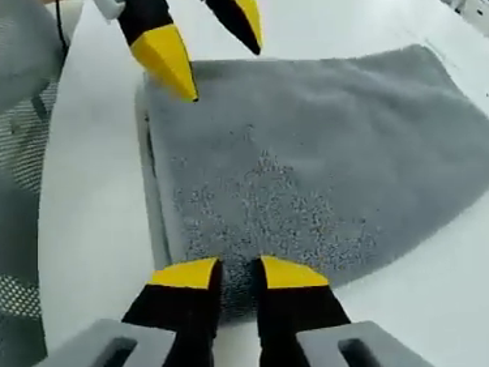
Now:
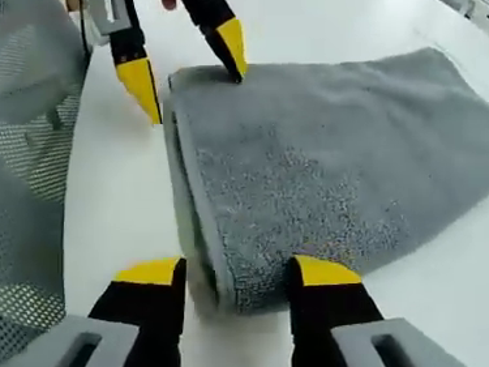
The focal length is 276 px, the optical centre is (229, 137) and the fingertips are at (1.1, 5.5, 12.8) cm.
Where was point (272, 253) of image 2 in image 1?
[240, 265]
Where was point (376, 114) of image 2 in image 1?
[356, 116]
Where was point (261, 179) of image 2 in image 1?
[233, 186]
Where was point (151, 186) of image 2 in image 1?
[124, 189]
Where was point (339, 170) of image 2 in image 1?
[315, 179]
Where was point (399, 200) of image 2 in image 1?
[377, 211]
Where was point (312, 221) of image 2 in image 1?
[283, 233]
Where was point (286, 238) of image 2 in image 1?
[255, 250]
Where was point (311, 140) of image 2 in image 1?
[287, 144]
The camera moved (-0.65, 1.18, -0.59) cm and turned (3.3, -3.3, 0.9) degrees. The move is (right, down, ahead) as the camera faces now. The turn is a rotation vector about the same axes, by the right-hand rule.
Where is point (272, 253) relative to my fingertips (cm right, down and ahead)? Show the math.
Match in image 1: (240, 265)
Lens distortion: noticeable, but triangulation still works here
Without the rotation = (240, 265) rotated by (-3.3, 3.3, -0.9) degrees = (259, 285)
Parallax in y = 285 - 253 = 32 px
Pixels from centre = 285 - 137 = 148 px
Depth = (focal length · move down - pixels from centre · move ahead) / parallax = (276 · 1.18 - 148 · (-0.59)) / 32 = (325.68 - (-87.32)) / 32 = 413 / 32 = 12.9 cm
Right of the camera ≈ 2.2 cm
Down from the camera ≈ 5.8 cm
Offset = (right, down, depth) - fingertips = (2.2, 5.8, 12.9) - (1.1, 5.5, 12.8) = (1.1, 0.3, 0.1) cm
Is that point where the fingertips would close? yes
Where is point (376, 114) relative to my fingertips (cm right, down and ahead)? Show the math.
Match in image 1: (356, 116)
Lens distortion: noticeable, but triangulation still works here
Without the rotation = (356, 116) rotated by (-3.3, 3.3, -0.9) degrees = (375, 129)
Parallax in y = 129 - 114 = 15 px
Pixels from centre = 129 - 137 = -8 px
Depth = (focal length · move down - pixels from centre · move ahead) / parallax = (276 · 1.18 - (-8) · (-0.59)) / 15 = (325.68 - 4.72) / 15 = 320.96 / 15 = 21.4 cm
Right of the camera ≈ 12.7 cm
Down from the camera ≈ -2.0 cm
Offset = (right, down, depth) - fingertips = (12.7, -2.0, 21.4) - (1.1, 5.5, 12.8) = (11.6, -7.5, 8.6) cm
Is that point where the fingertips would close? no
